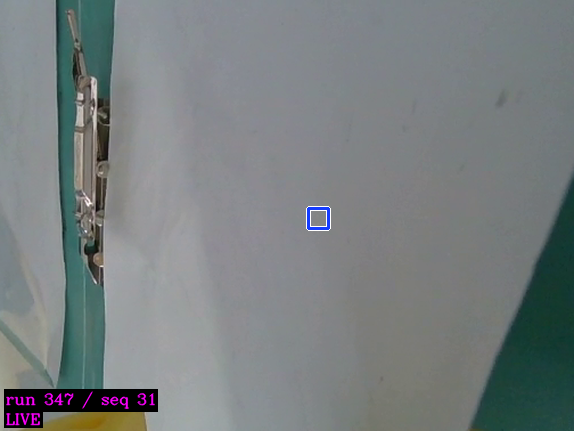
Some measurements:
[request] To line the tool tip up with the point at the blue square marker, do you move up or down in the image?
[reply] Up.
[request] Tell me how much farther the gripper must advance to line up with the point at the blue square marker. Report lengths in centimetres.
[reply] 6.4 cm.
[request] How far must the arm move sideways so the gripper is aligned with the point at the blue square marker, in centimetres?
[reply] 2.0 cm to the right.
